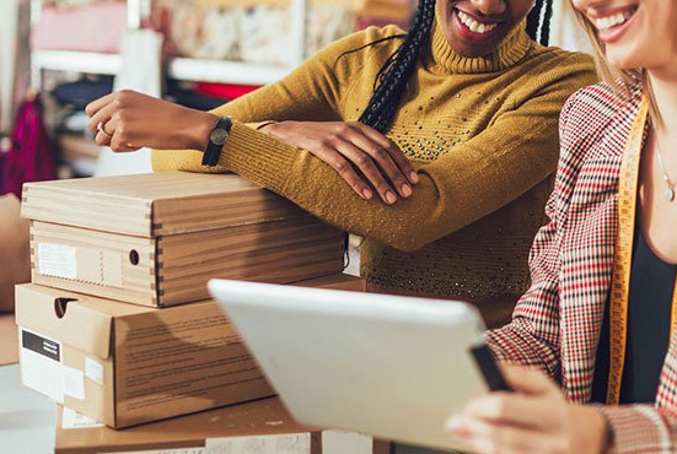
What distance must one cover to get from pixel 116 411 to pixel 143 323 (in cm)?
9

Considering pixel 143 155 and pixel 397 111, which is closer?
pixel 397 111

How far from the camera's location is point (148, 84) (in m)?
4.40

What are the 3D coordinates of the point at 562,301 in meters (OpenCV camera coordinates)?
(0.23, 0.08, 1.14)

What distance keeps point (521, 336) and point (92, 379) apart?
0.44 metres

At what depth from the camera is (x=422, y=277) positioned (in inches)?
61.6

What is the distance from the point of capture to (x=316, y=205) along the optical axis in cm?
134

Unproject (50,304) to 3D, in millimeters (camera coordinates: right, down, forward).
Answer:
(-313, 84, 1289)

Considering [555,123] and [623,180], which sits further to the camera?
[555,123]

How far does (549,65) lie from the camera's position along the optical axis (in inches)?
61.2

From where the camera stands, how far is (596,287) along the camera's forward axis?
1117mm

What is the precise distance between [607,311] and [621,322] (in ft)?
0.06

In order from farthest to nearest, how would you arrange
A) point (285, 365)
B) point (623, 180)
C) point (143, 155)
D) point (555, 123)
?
point (143, 155) → point (555, 123) → point (623, 180) → point (285, 365)

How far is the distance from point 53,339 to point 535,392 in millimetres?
650

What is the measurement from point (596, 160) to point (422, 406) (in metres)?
0.41

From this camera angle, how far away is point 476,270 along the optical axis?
1544 millimetres

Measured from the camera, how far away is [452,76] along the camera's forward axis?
1.58 metres

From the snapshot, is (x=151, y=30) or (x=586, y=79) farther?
(x=151, y=30)

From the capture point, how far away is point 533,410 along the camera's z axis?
0.78 meters

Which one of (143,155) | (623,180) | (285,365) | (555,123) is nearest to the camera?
(285,365)

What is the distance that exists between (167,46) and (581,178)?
3.48 meters

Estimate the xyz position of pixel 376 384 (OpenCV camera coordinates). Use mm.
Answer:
(29, 118, 866)

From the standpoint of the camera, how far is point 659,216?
3.60 ft
